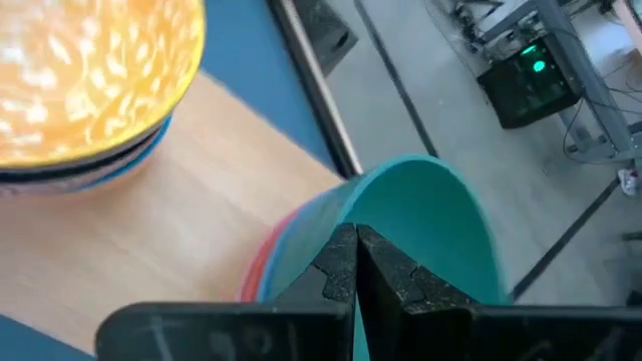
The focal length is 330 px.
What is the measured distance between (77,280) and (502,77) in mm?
2609

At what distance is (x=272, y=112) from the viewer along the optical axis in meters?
0.436

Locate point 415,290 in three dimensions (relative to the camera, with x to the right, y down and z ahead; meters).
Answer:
(0.018, 0.021, 0.062)

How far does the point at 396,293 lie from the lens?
6.1 cm

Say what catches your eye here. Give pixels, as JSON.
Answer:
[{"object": "teal bowl", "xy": [431, 231]}]

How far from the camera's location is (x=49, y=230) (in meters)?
0.199

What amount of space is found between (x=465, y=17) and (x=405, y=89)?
1.221 metres

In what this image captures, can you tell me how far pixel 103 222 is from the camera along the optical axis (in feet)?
0.701

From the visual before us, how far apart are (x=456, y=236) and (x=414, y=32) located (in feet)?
7.608

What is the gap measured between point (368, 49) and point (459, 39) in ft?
3.398

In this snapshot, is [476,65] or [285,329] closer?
[285,329]

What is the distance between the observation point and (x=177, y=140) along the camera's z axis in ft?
0.838

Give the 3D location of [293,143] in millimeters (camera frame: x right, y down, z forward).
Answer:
(-27, -35, 304)

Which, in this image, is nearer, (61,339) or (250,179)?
(61,339)

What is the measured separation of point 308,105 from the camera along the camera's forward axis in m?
0.457

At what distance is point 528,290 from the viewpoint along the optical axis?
68.97 inches

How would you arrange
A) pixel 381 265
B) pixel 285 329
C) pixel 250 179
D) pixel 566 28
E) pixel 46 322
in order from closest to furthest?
pixel 285 329, pixel 381 265, pixel 46 322, pixel 250 179, pixel 566 28

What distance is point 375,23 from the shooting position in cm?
200.3
